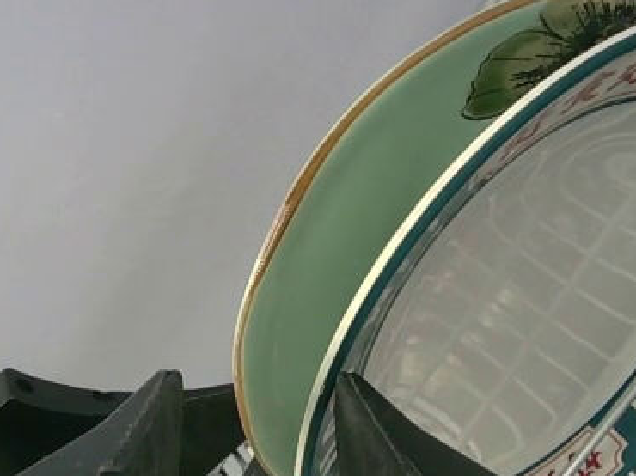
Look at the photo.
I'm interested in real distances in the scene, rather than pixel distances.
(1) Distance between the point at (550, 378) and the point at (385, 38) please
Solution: 0.51 m
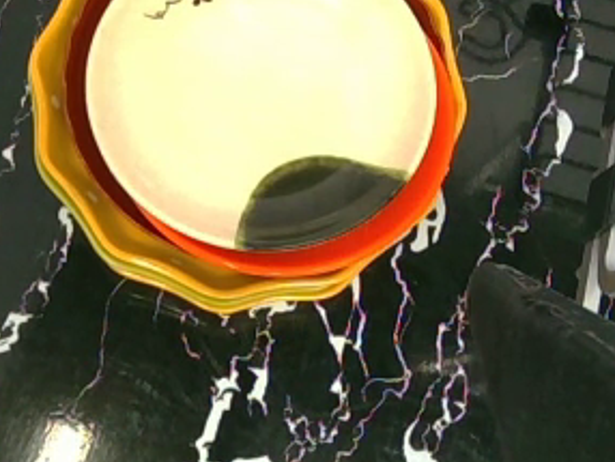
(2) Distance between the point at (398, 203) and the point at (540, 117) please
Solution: 0.14 m
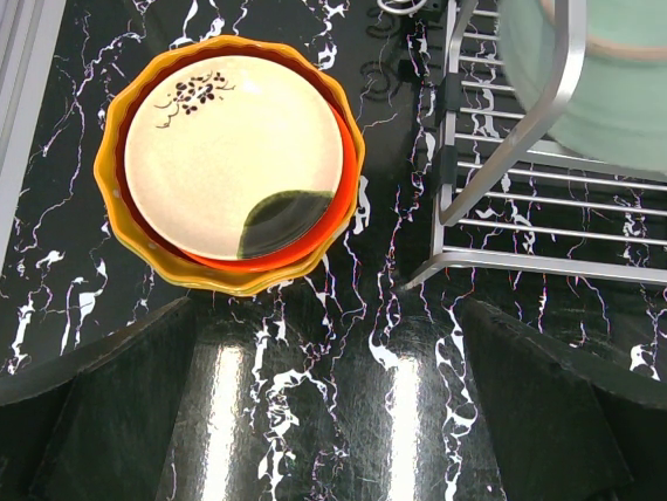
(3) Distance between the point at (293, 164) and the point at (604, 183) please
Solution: 0.28 m
